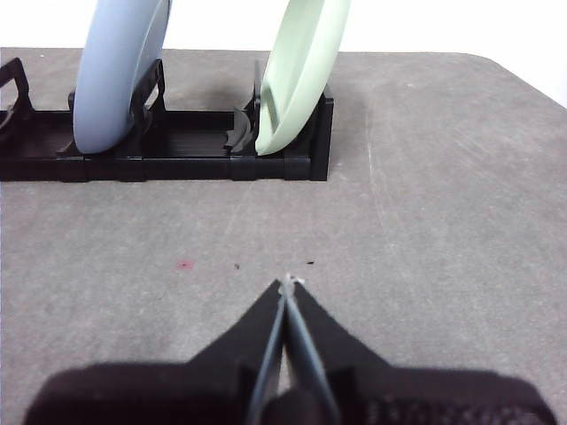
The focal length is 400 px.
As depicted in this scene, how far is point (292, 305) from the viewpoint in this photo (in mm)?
107

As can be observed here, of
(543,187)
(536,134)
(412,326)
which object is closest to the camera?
(412,326)

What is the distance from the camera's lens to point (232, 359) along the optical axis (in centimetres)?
7.8

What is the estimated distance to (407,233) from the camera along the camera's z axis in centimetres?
31.9

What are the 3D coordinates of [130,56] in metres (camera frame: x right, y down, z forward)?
(-0.114, -0.110, 0.286)

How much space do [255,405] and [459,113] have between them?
51.6 centimetres

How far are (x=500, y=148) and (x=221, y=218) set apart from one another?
317 mm

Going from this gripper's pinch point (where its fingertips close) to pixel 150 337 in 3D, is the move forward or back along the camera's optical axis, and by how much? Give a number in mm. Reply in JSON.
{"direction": "forward", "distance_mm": 100}

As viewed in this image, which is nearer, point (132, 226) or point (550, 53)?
point (132, 226)

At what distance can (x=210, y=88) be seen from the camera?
0.55 meters

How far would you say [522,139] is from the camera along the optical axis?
458mm

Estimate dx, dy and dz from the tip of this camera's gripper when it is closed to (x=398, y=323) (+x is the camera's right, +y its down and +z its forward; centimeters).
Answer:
(6.7, 4.4, 11.6)

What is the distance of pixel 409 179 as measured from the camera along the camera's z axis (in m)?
0.38

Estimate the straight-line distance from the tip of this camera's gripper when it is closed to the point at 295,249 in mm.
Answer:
167

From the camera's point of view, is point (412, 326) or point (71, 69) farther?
point (71, 69)

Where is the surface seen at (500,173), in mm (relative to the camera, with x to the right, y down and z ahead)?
(207, -37, 395)

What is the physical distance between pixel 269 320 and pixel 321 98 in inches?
10.87

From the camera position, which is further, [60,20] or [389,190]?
[60,20]

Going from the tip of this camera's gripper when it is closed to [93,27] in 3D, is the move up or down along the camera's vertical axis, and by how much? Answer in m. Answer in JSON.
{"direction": "up", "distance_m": 0.145}

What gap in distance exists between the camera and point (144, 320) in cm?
24.3

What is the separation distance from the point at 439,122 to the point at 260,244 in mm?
307

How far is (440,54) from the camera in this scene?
724 mm

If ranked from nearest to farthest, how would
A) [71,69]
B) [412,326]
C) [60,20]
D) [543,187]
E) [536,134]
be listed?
1. [412,326]
2. [543,187]
3. [536,134]
4. [71,69]
5. [60,20]

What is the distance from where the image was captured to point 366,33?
0.70 meters

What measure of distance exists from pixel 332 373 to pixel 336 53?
26.3 centimetres

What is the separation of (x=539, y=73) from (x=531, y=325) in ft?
2.15

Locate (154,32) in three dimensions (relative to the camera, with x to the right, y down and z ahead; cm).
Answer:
(-11.7, -15.4, 34.5)
